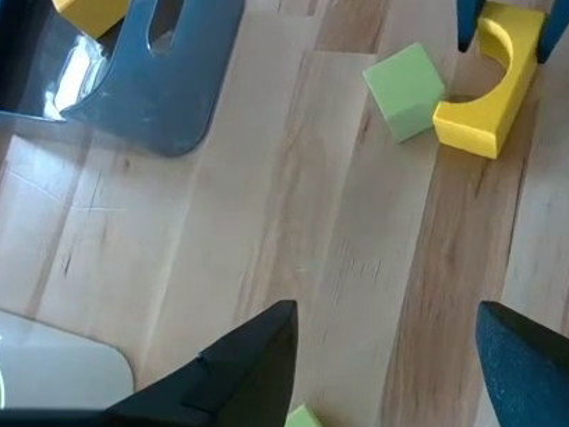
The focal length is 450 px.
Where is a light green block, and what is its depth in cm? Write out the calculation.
Pixel: (403, 80)
Endpoints: (392, 56), (427, 128)
Size in the image = sqrt((427 - 392)^2 + (128 - 56)^2) = 80 px
Real size ≈ 3.8 cm
Depth = focal length * real size / size in the image = 450 * 3.8 / 80 = 21.4 cm
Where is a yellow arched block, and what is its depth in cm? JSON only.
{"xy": [472, 123], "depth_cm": 19.7}
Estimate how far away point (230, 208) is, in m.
0.257
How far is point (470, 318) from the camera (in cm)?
21.2
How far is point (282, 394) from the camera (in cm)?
9.0
